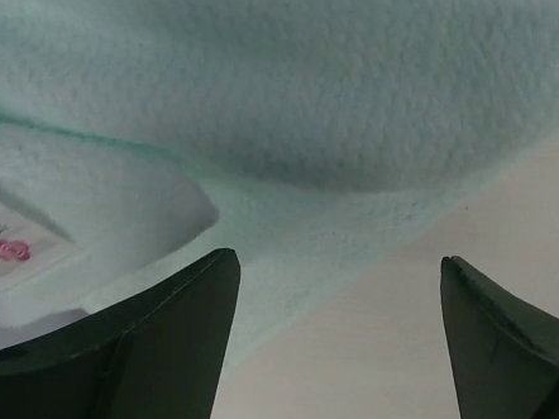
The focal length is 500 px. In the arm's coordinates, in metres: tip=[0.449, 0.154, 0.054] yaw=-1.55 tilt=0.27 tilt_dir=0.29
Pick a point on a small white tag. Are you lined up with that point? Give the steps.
Small white tag: at (0, 248)
Spot straight below the gripper: (348, 199)
Error right in the picture ≈ -0.097 m
Error up in the picture ≈ 0.009 m (as if seen from straight overhead; perspective puts the point's pixel below the landing spot)
Picture right, in the arm's axes = (cos(yaw), sin(yaw)) = (cos(-1.55), sin(-1.55)) = (0.021, -1.000)
Picture up, in the arm's axes = (-sin(yaw), cos(yaw)) = (1.000, 0.021)
Move = error right × picture right + error up × picture up = -0.097 × (0.021, -1.000) + 0.009 × (1.000, 0.021) = (0.007, 0.097) m
Goal = tip + move = (0.449, 0.154) + (0.007, 0.097) = (0.456, 0.251) m
Length of the move = √(0.007² + 0.097²) = 0.097 m
Lined up (within 0.02 m)? 0.097 ≥ 0.02, so no
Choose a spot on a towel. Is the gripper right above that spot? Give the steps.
Towel: at (282, 80)
Spot straight below the gripper: (348, 199)
Error right in the picture ≈ -0.014 m
Error up in the picture ≈ 0.053 m
Picture right, in the arm's axes = (cos(yaw), sin(yaw)) = (cos(-1.55), sin(-1.55)) = (0.021, -1.000)
Picture up, in the arm's axes = (-sin(yaw), cos(yaw)) = (1.000, 0.021)
Move = error right × picture right + error up × picture up = -0.014 × (0.021, -1.000) + 0.053 × (1.000, 0.021) = (0.053, 0.015) m
Goal = tip + move = (0.449, 0.154) + (0.053, 0.015) = (0.502, 0.169) m
Length of the move = √(0.053² + 0.015²) = 0.055 m
Lined up (within 0.02 m)? 0.055 ≥ 0.02, so no
